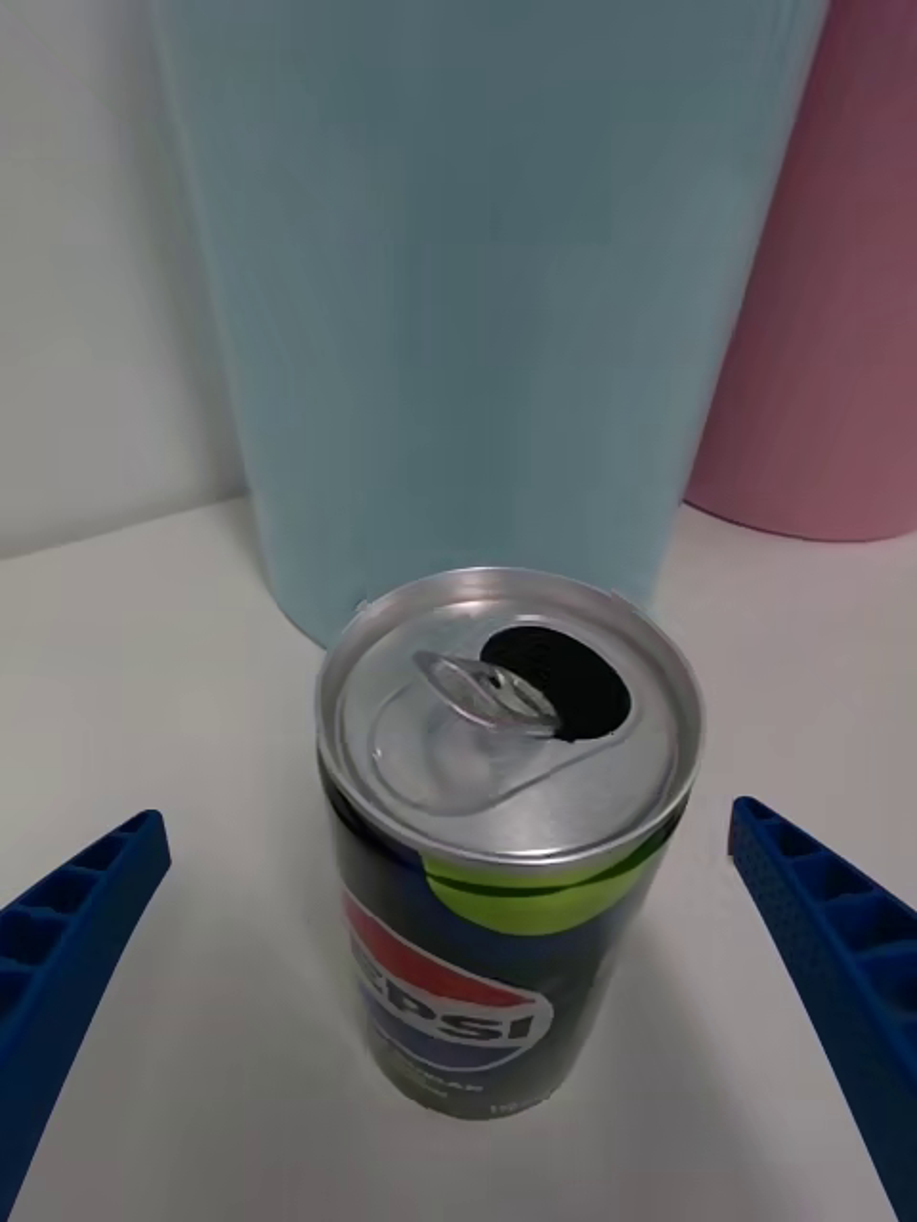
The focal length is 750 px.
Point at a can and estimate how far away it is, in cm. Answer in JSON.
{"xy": [497, 795], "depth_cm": 9.1}
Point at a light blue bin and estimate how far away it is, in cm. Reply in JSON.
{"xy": [428, 287], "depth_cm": 15.7}
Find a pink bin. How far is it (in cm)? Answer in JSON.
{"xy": [816, 396], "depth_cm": 26.3}
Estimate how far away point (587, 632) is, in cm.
11.4
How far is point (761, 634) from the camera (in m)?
0.263
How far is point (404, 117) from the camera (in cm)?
13.5
